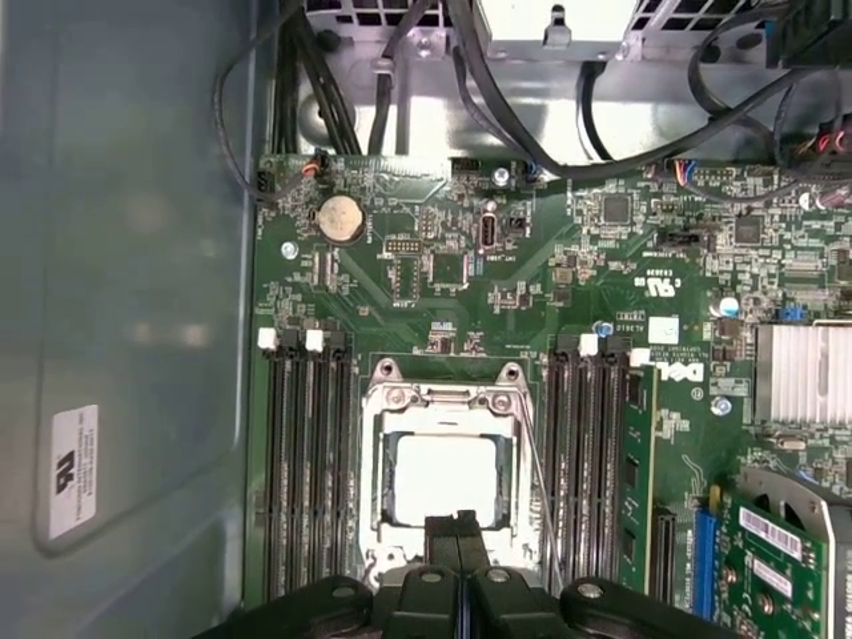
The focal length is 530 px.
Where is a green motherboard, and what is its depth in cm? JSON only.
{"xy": [457, 272], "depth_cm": 23.7}
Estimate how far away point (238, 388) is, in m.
0.233
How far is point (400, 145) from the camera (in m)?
0.254
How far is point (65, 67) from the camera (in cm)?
12.1
